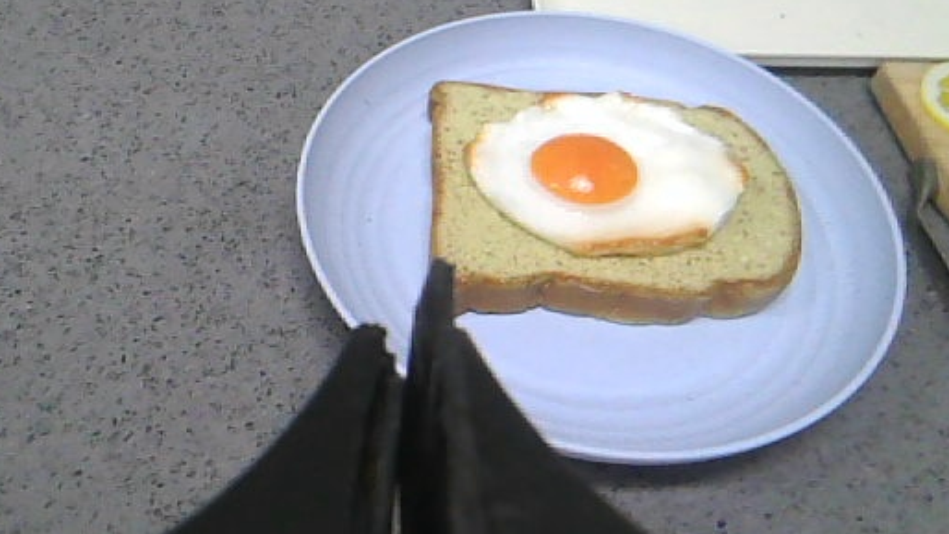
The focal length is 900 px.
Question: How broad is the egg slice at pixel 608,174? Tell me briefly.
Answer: Side to side, the width of the egg slice at pixel 608,174 is about 10.6 cm.

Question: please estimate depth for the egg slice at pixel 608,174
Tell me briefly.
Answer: The camera is separated from the egg slice at pixel 608,174 by 34.4 cm.

